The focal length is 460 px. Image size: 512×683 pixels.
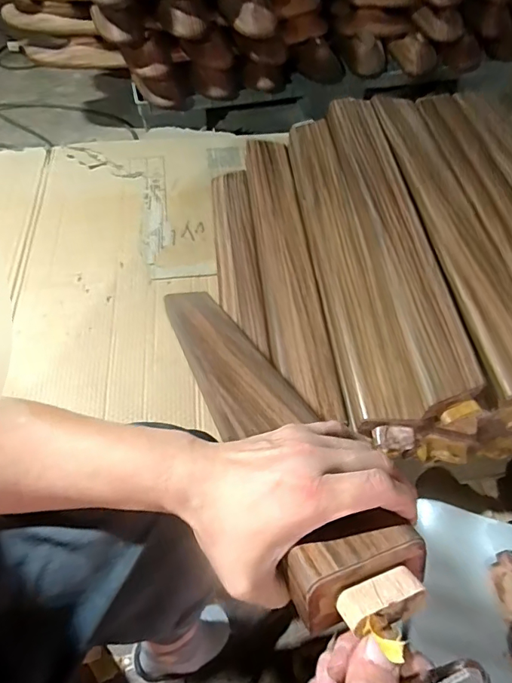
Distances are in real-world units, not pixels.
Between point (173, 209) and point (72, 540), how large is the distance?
32.18 inches

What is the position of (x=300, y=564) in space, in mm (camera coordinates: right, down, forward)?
(25, 124, 253)

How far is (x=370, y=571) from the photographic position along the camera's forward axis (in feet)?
0.830

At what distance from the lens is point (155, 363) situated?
77.3 centimetres

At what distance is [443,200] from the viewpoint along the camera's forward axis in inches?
28.40

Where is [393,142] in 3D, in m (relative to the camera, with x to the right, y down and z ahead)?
(0.235, -0.339, 0.793)

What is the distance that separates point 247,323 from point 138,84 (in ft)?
2.893

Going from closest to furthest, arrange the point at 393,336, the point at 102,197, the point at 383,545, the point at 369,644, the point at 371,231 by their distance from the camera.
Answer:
the point at 369,644 → the point at 383,545 → the point at 393,336 → the point at 371,231 → the point at 102,197

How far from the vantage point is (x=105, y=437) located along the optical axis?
1.015ft

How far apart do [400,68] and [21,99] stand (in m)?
1.365

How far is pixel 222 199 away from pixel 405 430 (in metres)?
0.634

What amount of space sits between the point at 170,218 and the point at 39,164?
0.392 meters

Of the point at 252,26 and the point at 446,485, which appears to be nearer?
the point at 446,485

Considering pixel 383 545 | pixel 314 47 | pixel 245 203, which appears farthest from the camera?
pixel 314 47

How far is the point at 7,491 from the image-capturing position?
1.015 feet

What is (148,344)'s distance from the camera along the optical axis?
2.582 ft

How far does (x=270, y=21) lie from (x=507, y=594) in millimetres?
1253

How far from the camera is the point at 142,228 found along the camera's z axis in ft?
3.192

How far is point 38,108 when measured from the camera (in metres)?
1.621

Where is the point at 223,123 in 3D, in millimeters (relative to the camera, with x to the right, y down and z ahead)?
(-109, -727, 1535)

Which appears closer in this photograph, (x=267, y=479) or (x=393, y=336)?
(x=267, y=479)

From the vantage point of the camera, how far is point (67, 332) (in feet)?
2.707

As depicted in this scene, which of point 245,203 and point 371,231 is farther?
point 245,203
